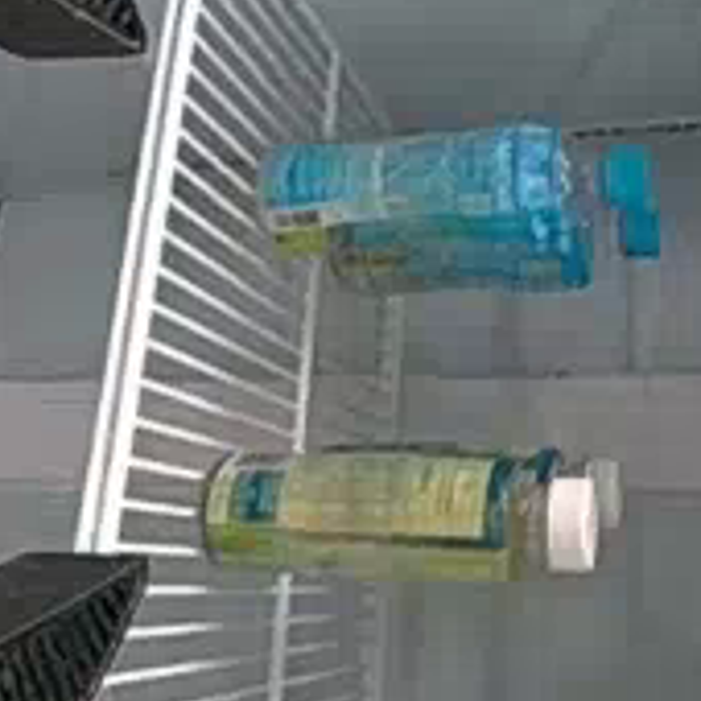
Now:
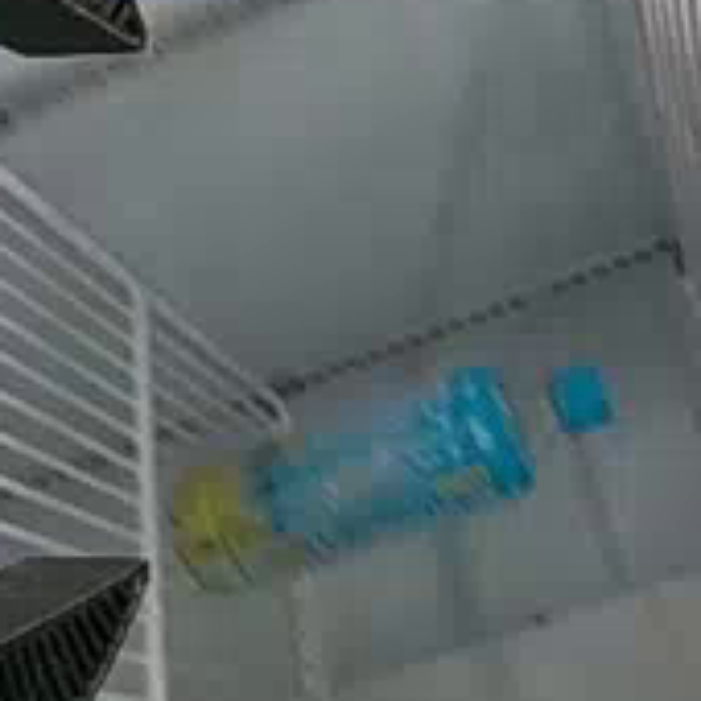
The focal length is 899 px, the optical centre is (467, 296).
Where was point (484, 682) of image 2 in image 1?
[511, 402]
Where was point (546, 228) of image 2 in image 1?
[659, 86]
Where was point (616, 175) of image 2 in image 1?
out of view
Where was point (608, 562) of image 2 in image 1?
[624, 348]
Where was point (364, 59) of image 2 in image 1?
out of view
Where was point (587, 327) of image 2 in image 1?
[667, 168]
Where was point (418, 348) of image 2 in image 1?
hidden
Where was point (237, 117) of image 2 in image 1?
out of view
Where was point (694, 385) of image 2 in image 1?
out of view
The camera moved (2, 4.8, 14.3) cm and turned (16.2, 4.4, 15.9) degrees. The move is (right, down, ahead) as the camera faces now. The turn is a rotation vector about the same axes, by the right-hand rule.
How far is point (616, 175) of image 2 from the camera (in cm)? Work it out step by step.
In image 1: out of view, so can't triangulate
Depth by eye: about 49.7 cm
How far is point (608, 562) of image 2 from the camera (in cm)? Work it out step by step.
In image 1: (624, 348)
Lens distortion: small
With the camera's turn undone = (624, 348) rotated by (-16.2, -4.4, -15.9) degrees = (605, 570)
Disparity in y = 570 - 562 = 8 px, too small to triangulate
Depth by eye: about 52.3 cm
